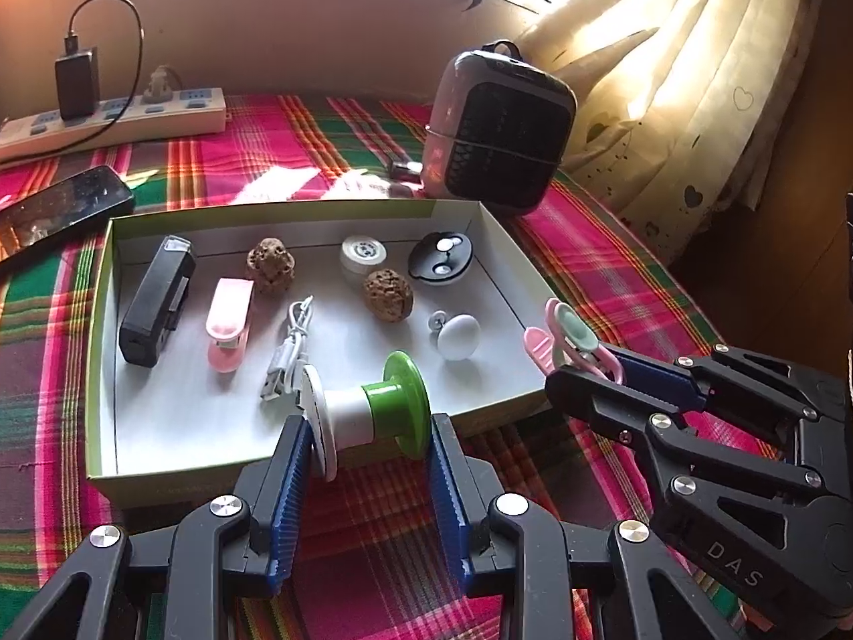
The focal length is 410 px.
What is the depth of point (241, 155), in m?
0.317
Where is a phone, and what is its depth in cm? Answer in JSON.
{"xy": [32, 229], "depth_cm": 20.3}
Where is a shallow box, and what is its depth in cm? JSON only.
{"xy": [99, 348], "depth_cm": 14.8}
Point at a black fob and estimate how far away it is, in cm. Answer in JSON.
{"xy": [441, 256], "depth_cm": 25.1}
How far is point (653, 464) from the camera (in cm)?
9.4
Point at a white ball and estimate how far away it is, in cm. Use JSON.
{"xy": [457, 335], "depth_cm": 20.6}
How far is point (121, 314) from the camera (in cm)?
18.9
